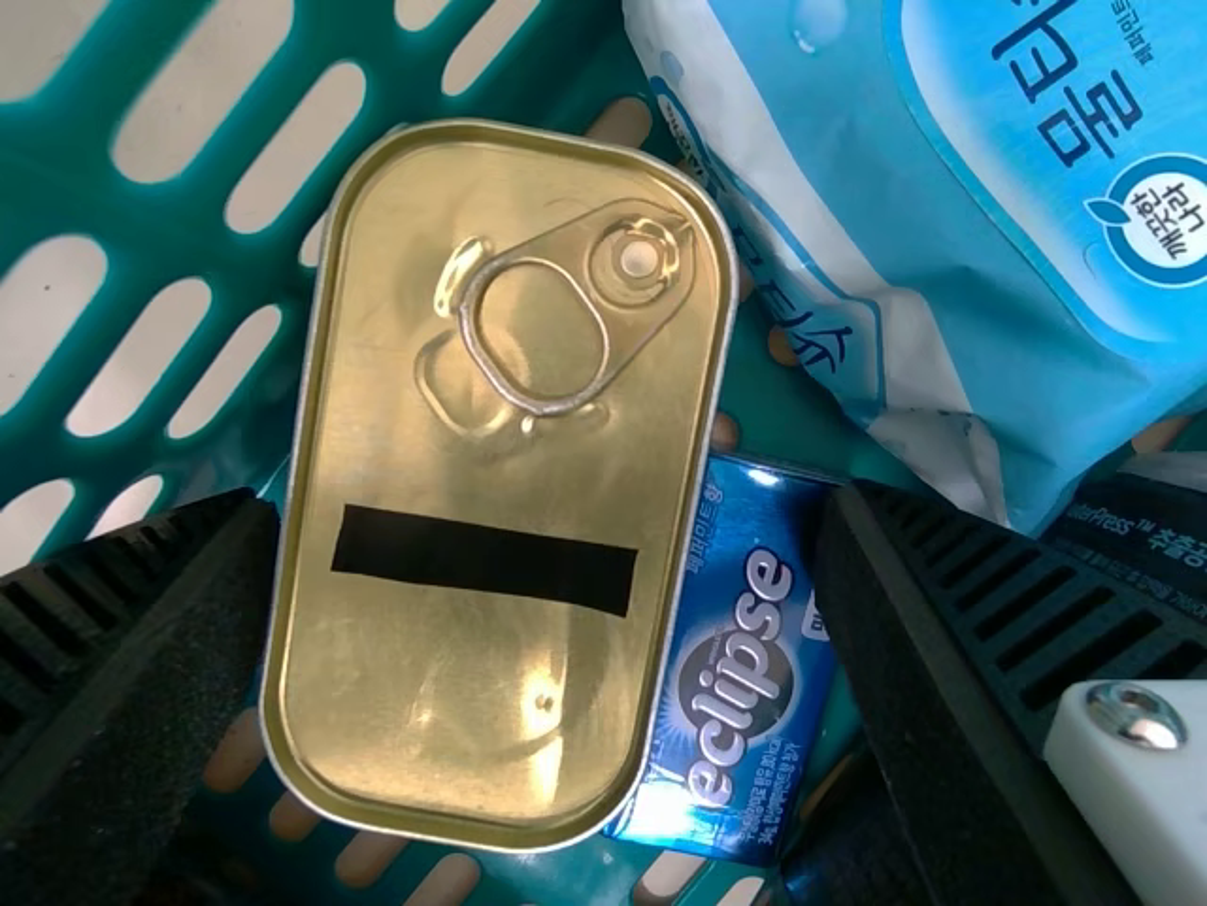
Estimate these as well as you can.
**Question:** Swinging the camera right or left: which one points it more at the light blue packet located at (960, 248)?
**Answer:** right

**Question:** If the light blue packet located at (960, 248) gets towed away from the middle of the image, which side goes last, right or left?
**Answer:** left

